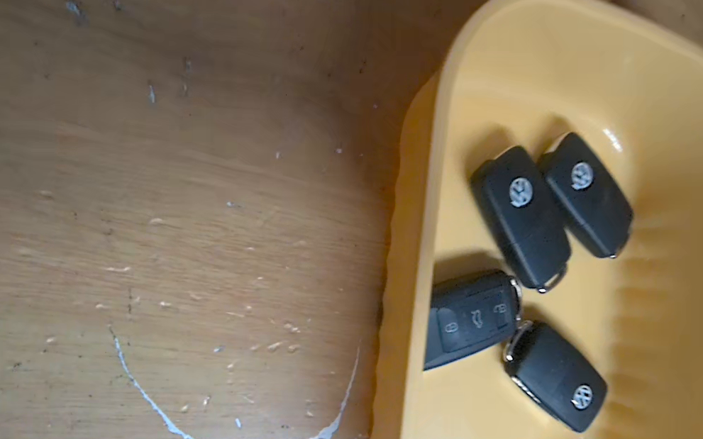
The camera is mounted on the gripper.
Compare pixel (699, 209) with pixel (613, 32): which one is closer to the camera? Pixel (613, 32).
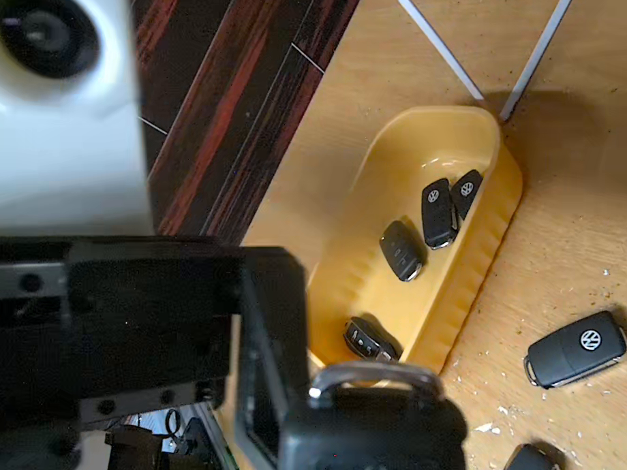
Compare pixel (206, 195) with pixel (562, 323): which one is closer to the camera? Pixel (562, 323).
